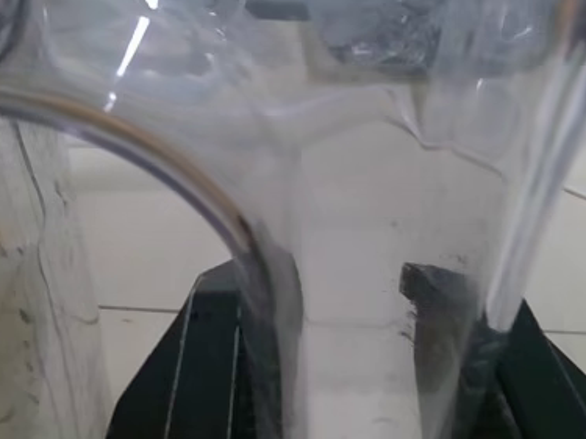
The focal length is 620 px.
- How far back from the lens is the spot at (217, 342) in mm? A rough figure will do. Format: JSON
- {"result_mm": 69}
- The spot at (553, 391) and the spot at (183, 430): distance in mm? A rough figure will do. Format: JSON
- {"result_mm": 41}
- What's the camera's distance to the spot at (553, 391) in mm? A rough figure will do. Format: JSON
- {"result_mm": 69}
- Could you estimate how far the spot at (183, 430) is from the camera in mm? A rough figure will do. Format: JSON
- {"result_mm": 60}
- Is the gap between the camera and the spot at (175, 413) smaller than 30 mm? Format: JSON
- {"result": false}
